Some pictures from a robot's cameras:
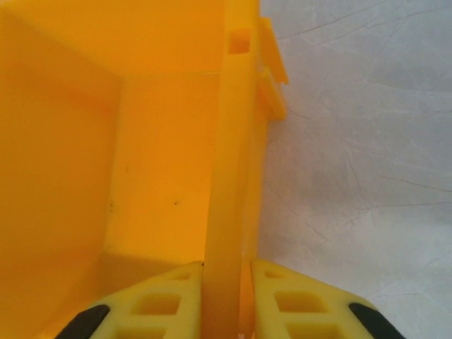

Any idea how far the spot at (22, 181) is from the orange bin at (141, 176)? 6.3 cm
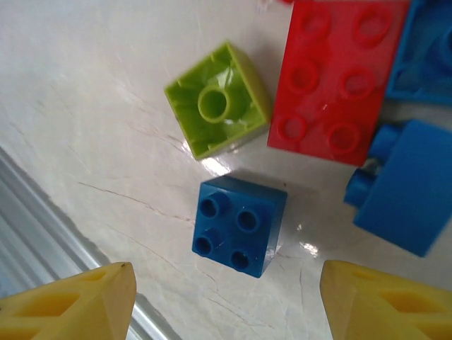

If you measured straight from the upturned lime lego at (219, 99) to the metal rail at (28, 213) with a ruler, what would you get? 17.7 cm
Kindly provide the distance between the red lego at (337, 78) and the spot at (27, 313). 10.2 cm
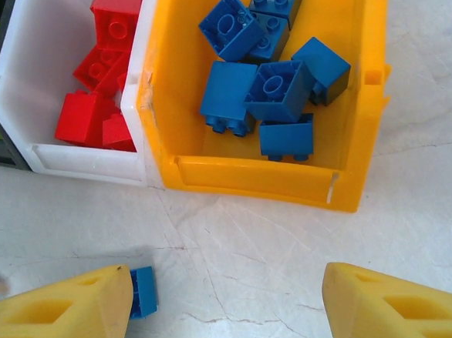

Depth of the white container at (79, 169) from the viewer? 22.0 cm
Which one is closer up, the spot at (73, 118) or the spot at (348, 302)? The spot at (348, 302)
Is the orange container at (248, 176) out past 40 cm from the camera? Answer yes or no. No
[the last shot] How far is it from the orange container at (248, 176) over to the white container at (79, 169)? 12.8 cm
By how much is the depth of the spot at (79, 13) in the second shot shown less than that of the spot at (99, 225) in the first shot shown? 2.5 cm
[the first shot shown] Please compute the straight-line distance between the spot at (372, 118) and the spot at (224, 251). 10.5 cm
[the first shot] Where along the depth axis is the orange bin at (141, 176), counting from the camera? 17.6 cm
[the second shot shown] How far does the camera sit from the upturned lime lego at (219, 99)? 10.8 cm
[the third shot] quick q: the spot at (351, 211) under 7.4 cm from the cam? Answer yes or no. No
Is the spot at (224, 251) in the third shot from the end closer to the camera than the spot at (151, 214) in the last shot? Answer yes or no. Yes
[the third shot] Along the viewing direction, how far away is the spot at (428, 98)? 19.4 cm
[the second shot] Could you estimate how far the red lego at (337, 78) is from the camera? 8.4 cm
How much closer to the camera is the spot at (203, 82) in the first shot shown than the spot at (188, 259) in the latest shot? 5.8 cm
